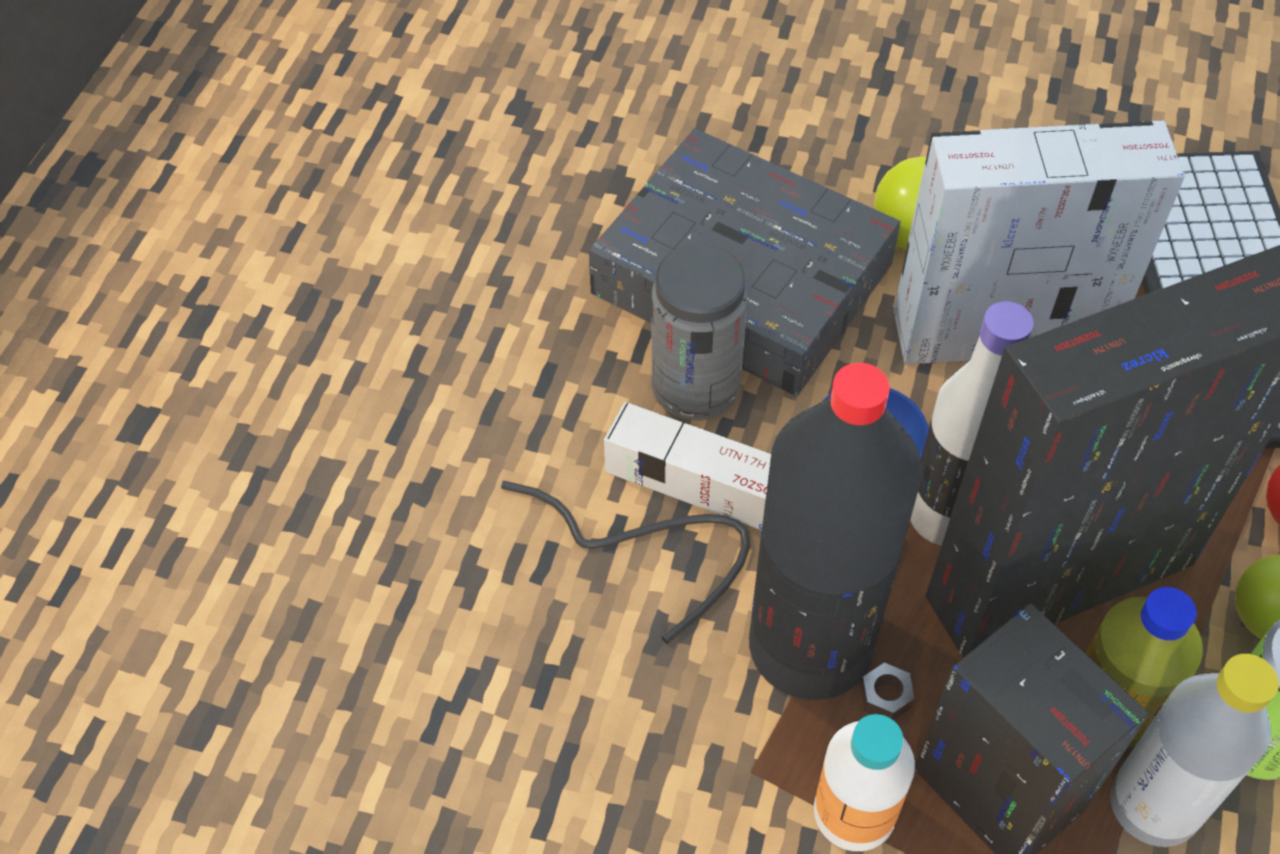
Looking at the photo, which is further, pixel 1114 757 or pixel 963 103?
pixel 963 103

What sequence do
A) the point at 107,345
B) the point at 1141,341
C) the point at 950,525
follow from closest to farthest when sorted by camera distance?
the point at 1141,341, the point at 950,525, the point at 107,345

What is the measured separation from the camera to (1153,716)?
0.99 m

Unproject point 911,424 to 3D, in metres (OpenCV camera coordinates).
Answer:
(0.207, -0.002, 1.166)

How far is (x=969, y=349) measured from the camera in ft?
3.95

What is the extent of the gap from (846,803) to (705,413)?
348mm

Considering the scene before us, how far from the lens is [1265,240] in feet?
4.15

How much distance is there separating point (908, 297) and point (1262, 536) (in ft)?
1.03

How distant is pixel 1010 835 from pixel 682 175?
587 millimetres

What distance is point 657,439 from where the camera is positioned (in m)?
1.12

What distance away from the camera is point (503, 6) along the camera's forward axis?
57.48 inches

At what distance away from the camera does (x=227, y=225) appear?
1.30 meters

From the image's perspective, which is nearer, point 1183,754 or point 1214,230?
point 1183,754

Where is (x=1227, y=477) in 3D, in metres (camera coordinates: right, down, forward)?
(0.384, 0.033, 0.998)

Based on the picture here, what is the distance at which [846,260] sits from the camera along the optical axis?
3.962 feet

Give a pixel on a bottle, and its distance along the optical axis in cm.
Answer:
[863, 783], 91.9 cm

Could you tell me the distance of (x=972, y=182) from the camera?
3.449ft

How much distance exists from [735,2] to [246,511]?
2.249ft
